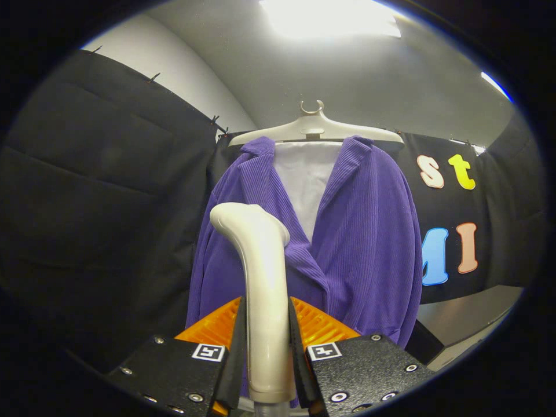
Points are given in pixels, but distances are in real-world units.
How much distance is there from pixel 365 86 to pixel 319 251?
2.545 metres

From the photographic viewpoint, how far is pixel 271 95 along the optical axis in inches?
84.89

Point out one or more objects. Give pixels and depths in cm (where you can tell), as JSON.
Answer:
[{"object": "purple jacket", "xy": [364, 243], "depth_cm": 22.9}, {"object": "pale hanger", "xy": [315, 130]}, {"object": "grey bench", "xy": [468, 315]}, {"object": "garment steamer", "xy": [260, 278], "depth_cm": 12.5}]

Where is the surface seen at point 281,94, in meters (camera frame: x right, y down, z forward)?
(0.072, -1.767, 2.135)

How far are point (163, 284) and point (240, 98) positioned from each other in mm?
2687

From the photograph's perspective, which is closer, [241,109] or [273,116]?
[241,109]

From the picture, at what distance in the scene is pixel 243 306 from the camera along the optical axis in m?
0.114

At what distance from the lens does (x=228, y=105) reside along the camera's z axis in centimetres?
199.3

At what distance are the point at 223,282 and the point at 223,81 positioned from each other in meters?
2.607

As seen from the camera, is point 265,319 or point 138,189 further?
point 138,189

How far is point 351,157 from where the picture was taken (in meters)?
0.274

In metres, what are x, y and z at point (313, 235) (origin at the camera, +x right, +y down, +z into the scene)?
(0.050, 0.043, 0.259)

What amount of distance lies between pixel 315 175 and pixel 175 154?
2.692 feet

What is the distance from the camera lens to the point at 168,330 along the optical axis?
0.552 meters

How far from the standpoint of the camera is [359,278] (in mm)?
208

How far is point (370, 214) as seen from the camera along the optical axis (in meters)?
0.242

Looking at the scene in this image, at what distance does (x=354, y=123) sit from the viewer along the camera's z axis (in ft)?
8.384

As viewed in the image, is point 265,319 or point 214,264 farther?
point 214,264
